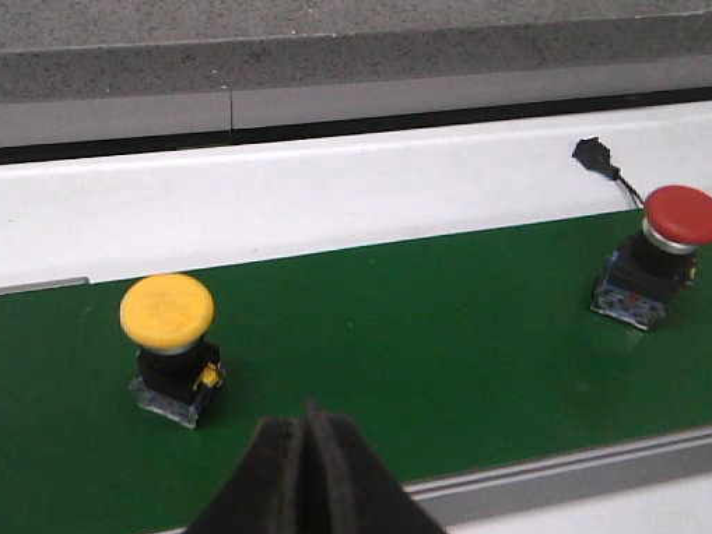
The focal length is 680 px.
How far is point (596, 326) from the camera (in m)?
0.375
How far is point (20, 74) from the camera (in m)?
0.470
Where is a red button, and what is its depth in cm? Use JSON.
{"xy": [686, 215], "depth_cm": 33.9}
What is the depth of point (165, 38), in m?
0.473
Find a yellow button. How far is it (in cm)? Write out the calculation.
Pixel: (167, 311)
Endpoints: (120, 313), (213, 313)
Apparent size = 213 - 120 = 93 px
True size ≈ 3.7 cm
Depth = focal length * true size / apparent size = 680 * 3.7 / 93 = 27.1 cm
